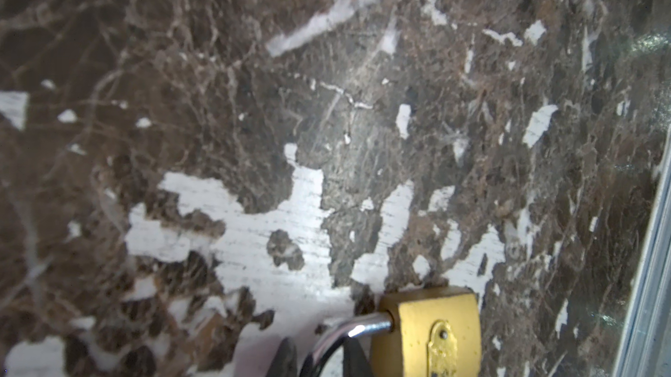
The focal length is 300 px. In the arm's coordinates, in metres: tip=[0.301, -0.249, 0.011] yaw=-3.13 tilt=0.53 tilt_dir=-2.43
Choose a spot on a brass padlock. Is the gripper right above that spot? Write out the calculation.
Brass padlock: at (435, 361)
Where the gripper would land: (312, 354)
Offset right in the image ~ 0.041 m
Offset up in the image ~ -0.006 m
Image right, in the arm's axes = (cos(yaw), sin(yaw)) = (cos(-3.13), sin(-3.13)) = (-1.000, -0.012)
Image up, in the arm's axes = (-sin(yaw), cos(yaw)) = (0.012, -1.000)
Move = offset right * image right + offset up * image up = 0.041 * (-1.000, -0.012) + (-0.006) * (0.012, -1.000) = (-0.041, 0.006) m
Goal = tip + move = (0.301, -0.249) + (-0.041, 0.006) = (0.260, -0.243) m
Distance to move = sqrt((-0.041)**2 + 0.006**2) = 0.041 m
Lined up (within 0.02 m)? 0.041 >= 0.02, so no
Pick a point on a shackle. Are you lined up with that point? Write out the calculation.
Shackle: at (359, 327)
Where the gripper would land: (312, 354)
Offset right in the image ~ 0.017 m
Offset up in the image ~ 0.005 m
Image right, in the arm's axes = (cos(yaw), sin(yaw)) = (cos(-3.13), sin(-3.13)) = (-1.000, -0.012)
Image up, in the arm's axes = (-sin(yaw), cos(yaw)) = (0.012, -1.000)
Move = offset right * image right + offset up * image up = 0.017 * (-1.000, -0.012) + 0.005 * (0.012, -1.000) = (-0.017, -0.005) m
Goal = tip + move = (0.301, -0.249) + (-0.017, -0.005) = (0.284, -0.254) m
Distance to move = sqrt((-0.017)**2 + (-0.005)**2) = 0.018 m
Lined up (within 0.02 m)? 0.018 < 0.02, so yes
